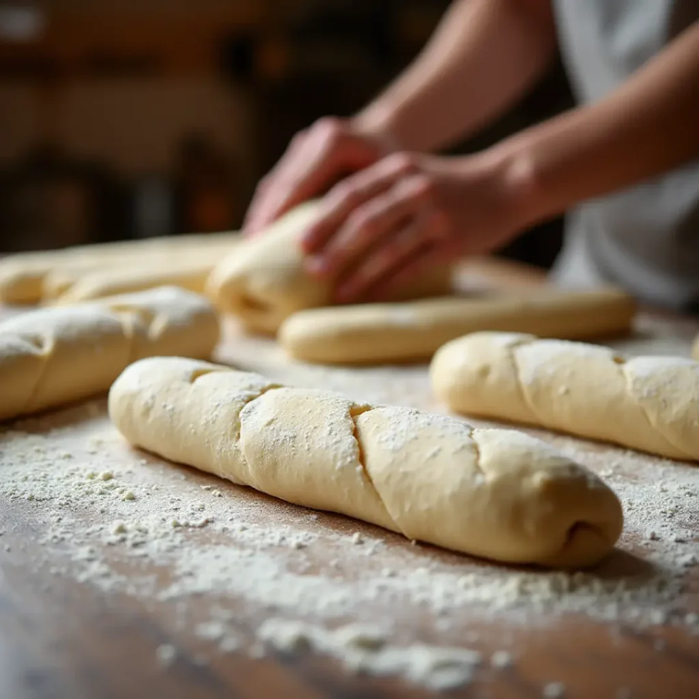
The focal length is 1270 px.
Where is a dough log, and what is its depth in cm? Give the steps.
Pixel: (371, 462)
Endpoints: (112, 392), (619, 528)
Size in pixels = √((619 − 112)² + (528 − 392)²) = 525 px
Actual size ≈ 24.0 cm
Distance = focal length × actual size / size in pixels = 1270 × 24.0 / 525 = 58.1 cm
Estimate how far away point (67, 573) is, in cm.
54.4
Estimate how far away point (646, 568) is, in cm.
54.5
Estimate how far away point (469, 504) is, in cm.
54.4
